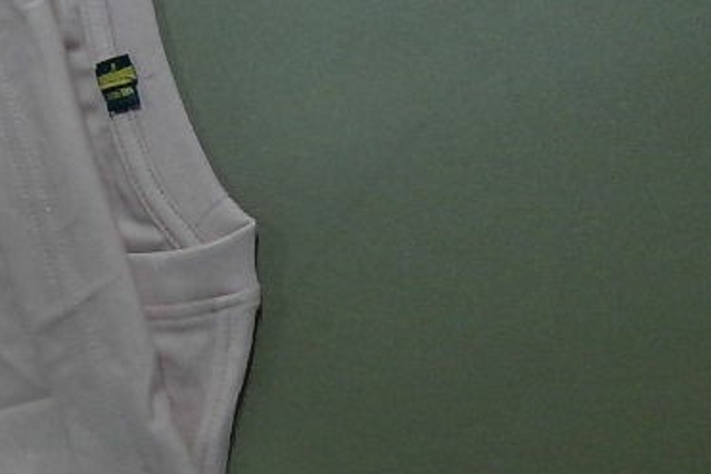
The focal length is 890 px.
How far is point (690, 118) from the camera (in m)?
0.25
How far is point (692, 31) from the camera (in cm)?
25.3
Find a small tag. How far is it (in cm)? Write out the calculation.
Pixel: (114, 73)
Edge pixels: (112, 59), (125, 109)
Size in pixels = sqrt((125 - 112)^2 + (109 - 59)^2) = 52 px
Physical size: about 1.7 cm
Distance from the camera = focal length * physical size / size in pixels = 890 * 1.7 / 52 = 29.1 cm
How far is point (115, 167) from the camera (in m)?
0.28
